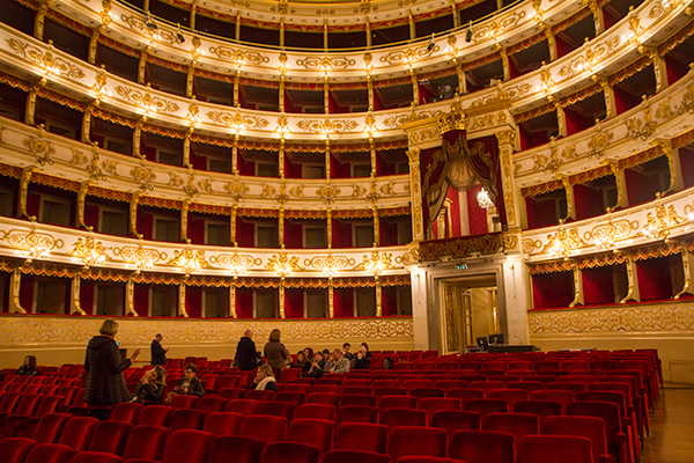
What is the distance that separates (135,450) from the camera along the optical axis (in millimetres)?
3484

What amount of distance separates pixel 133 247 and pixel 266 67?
7.71m

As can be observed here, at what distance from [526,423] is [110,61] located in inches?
662

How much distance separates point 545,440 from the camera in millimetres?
2904

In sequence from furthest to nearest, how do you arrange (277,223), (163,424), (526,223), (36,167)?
(277,223), (526,223), (36,167), (163,424)

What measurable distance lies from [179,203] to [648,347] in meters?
13.3

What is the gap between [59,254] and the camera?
42.1 ft

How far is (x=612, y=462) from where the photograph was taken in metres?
3.23

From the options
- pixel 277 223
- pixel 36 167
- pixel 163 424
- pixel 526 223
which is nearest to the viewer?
pixel 163 424

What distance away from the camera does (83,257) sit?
13.3 meters

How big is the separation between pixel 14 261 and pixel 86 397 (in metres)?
9.48

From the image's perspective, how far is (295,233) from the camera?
59.8 feet

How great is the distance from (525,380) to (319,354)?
3696mm

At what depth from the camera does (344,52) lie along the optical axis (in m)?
18.5

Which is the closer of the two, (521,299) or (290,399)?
(290,399)

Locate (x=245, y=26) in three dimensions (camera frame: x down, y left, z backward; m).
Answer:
(-7.55, 3.72, -18.66)

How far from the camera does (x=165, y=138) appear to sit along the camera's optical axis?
16.9m

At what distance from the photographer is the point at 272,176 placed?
18.4 m

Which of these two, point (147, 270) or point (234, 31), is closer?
point (147, 270)

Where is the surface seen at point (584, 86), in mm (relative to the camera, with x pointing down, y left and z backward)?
(-4029, -6598, -14086)

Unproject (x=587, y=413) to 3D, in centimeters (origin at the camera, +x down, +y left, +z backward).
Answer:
(139, -183, -386)

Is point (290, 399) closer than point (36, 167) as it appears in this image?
Yes

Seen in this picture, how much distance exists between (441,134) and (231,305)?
8.62 metres
